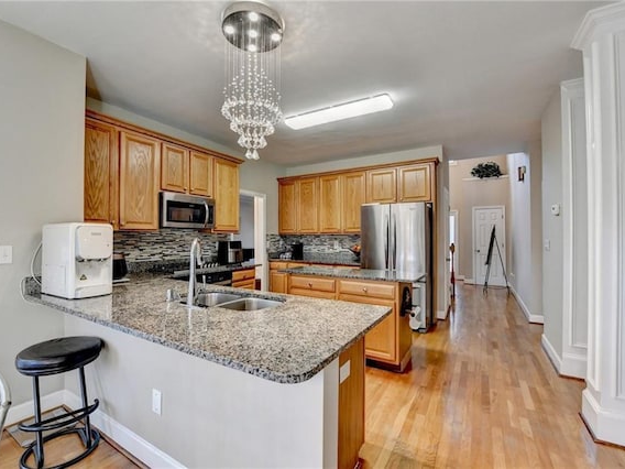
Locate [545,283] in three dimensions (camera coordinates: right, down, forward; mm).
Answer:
(2474, 520, 3220)

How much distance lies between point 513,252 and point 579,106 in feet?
16.5

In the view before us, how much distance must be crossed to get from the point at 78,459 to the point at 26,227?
4.78 feet

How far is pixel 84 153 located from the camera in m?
2.42

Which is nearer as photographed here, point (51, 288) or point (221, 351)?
point (221, 351)

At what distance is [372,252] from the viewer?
435 cm

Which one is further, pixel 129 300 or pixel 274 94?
pixel 274 94

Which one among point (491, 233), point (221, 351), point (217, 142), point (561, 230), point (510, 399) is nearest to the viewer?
point (221, 351)

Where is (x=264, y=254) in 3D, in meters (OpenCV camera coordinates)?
(-0.82, 0.35, 5.20)

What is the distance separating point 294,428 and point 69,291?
1.66 metres

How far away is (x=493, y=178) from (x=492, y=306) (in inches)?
151

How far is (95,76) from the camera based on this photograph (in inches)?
101

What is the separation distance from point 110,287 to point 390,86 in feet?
9.00

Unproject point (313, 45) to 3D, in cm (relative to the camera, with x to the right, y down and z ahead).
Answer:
(0, -130, 209)

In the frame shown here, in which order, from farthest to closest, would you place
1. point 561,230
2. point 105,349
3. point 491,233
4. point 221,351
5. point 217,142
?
point 491,233 > point 217,142 > point 561,230 > point 105,349 > point 221,351

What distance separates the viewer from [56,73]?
2143 millimetres

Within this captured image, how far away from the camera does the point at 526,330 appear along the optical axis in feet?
13.1

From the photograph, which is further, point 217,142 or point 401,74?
point 217,142

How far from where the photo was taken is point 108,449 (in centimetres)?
177

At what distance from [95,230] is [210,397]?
1369 mm

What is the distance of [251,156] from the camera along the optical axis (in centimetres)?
231

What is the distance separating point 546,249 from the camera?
10.6 ft

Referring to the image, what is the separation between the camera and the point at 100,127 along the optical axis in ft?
8.99
